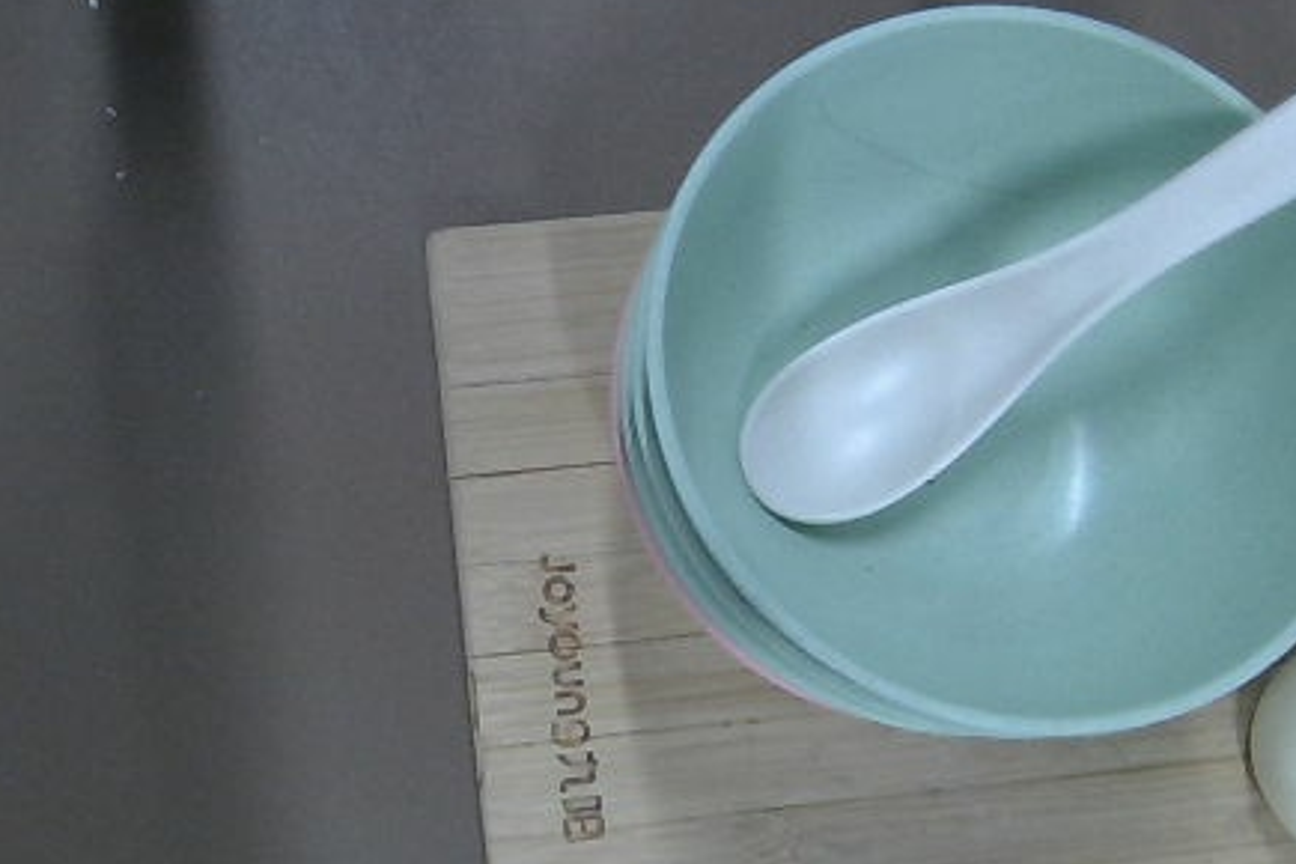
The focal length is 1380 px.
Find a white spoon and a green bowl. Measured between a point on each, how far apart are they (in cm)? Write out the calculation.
White spoon: at (865, 418), depth: about 28.3 cm
Green bowl: at (1142, 537), depth: about 28.1 cm
Difference in the image plane: about 6.1 cm
Depth difference = 28.3 - 28.1 = 0.2 cm
Total distance = sqrt(difference in the image plane^2 + depth difference^2) = sqrt(6.1^2 + 0.2^2) = 6.1 cm
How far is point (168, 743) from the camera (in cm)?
34.3
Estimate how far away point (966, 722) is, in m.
0.23
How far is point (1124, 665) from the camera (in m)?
0.25
